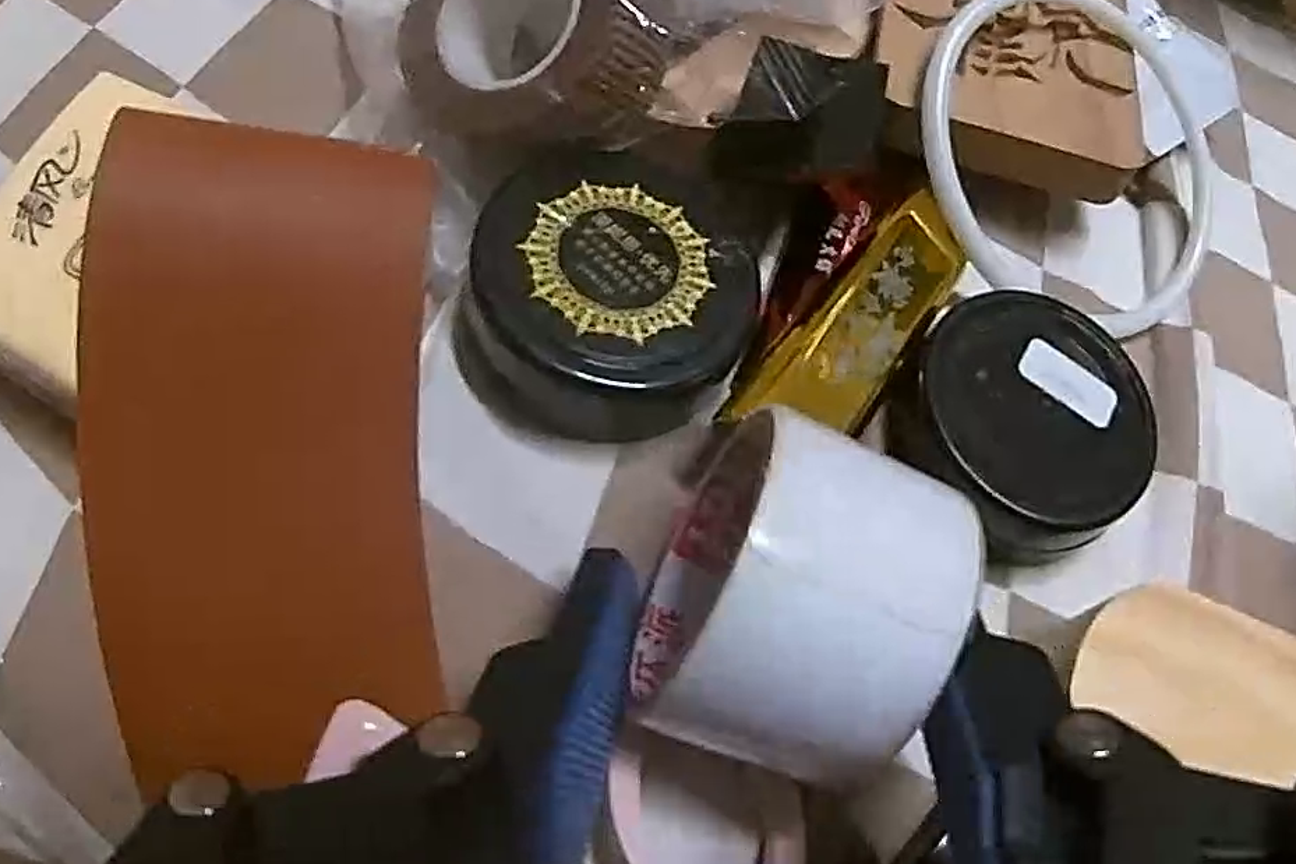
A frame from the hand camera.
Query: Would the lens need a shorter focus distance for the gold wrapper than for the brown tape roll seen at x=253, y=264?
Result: no
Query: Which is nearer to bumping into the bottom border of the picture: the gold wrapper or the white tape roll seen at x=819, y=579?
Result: the white tape roll
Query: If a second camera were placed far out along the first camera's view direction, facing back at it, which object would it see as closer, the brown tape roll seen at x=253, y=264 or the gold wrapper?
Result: the gold wrapper
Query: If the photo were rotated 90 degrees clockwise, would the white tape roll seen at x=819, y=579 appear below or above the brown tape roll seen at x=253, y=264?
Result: below
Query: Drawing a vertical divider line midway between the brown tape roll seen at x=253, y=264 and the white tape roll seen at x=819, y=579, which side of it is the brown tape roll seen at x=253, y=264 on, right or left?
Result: left
